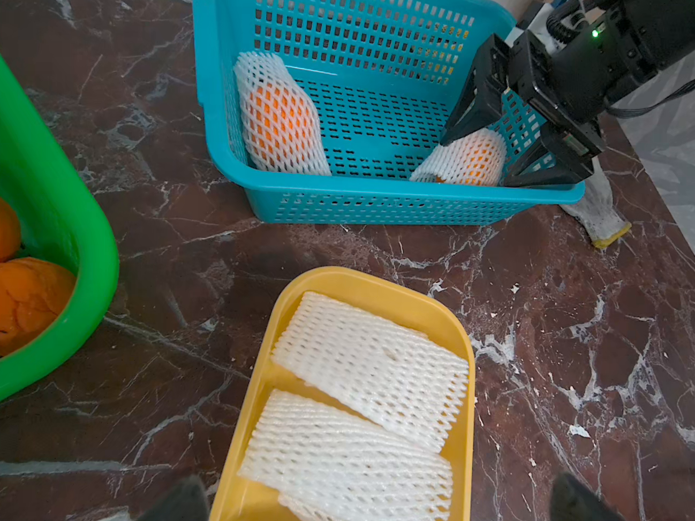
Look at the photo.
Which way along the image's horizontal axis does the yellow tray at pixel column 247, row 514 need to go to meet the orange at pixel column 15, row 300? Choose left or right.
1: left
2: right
1
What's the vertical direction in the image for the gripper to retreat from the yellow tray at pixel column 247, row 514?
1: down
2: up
2
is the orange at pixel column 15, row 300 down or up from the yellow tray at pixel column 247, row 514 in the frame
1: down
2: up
2
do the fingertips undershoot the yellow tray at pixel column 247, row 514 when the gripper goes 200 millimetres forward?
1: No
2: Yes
1
